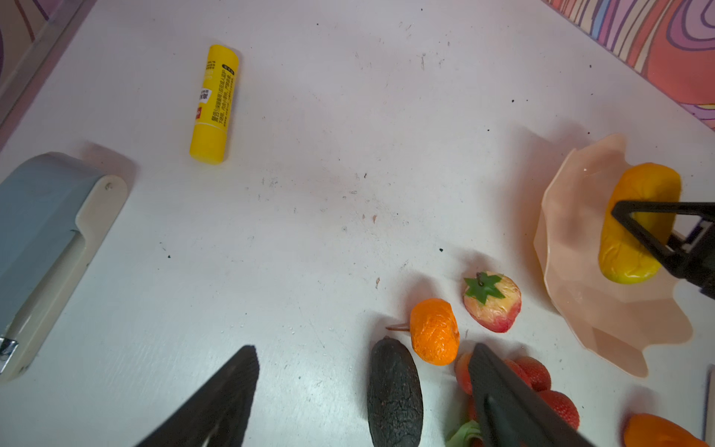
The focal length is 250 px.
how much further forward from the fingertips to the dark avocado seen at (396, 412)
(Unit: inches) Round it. 2 in
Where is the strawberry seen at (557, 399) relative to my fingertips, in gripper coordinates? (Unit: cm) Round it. 20 cm right, then 17 cm down, then 8 cm forward
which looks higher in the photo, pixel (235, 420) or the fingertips The fingertips
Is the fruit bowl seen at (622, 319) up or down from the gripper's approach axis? Down
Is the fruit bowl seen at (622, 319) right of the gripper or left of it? Right
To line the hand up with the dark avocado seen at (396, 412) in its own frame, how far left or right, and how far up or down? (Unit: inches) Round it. 1 in right, then 6 in down
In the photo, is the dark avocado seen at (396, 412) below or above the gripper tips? Below
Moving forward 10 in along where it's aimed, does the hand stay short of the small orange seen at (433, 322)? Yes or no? No
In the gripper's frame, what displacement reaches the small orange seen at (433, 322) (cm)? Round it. 7 cm right, then 9 cm down, then 10 cm forward
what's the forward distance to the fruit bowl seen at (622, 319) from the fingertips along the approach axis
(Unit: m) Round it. 0.16 m
